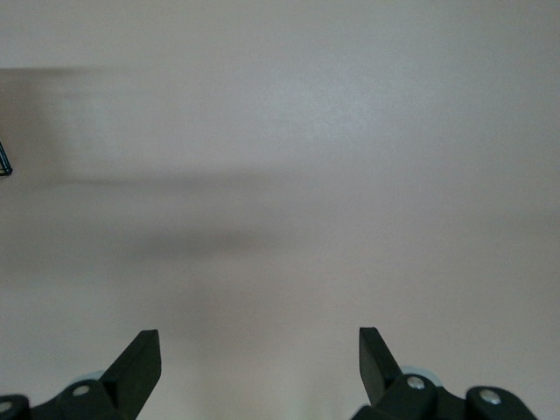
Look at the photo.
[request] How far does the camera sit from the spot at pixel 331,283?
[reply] about 55.9 cm
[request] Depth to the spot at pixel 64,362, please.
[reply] about 58.9 cm
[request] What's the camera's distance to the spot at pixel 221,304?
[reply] about 56.7 cm
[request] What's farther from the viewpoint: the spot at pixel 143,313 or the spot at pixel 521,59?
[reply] the spot at pixel 143,313
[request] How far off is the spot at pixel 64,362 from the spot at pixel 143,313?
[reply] about 17.6 cm
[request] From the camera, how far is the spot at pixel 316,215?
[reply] about 53.4 cm
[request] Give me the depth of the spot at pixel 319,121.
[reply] about 50.4 cm
